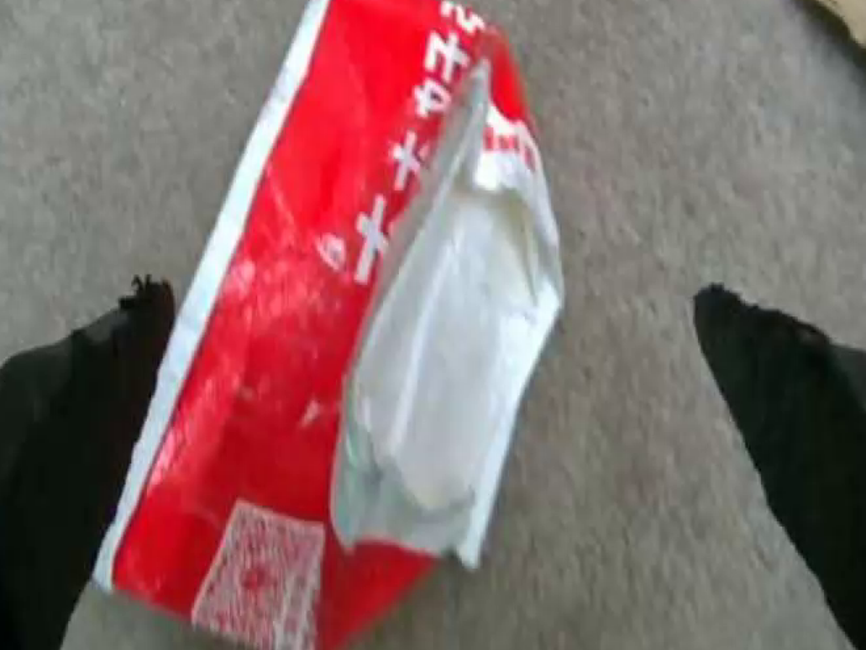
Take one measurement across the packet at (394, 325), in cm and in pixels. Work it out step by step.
Real size ≈ 9.9 cm
Opposite edges: (201, 259), (533, 373)
Size in pixels = √((533 - 201)² + (373 - 259)²) = 351 px
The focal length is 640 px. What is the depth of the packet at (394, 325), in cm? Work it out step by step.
Distance = focal length × real size / size in pixels = 640 × 9.9 / 351 = 18.1 cm
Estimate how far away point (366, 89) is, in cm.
19.5
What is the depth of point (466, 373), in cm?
17.7
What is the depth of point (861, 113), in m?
0.224
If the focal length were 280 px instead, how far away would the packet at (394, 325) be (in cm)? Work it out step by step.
Distance = focal length × real size / size in pixels = 280 × 9.9 / 351 = 7.9 cm
